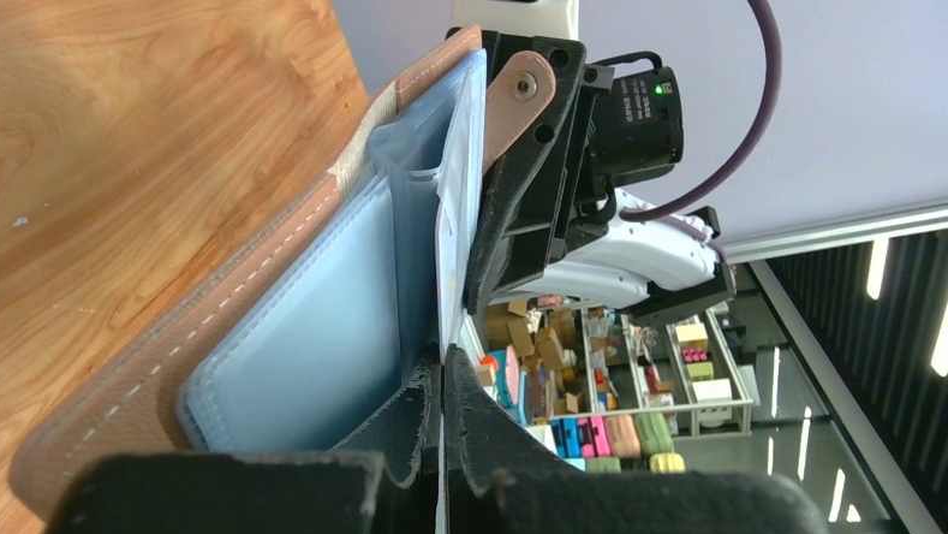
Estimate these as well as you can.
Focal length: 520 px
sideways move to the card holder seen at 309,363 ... Left 0.025 meters.
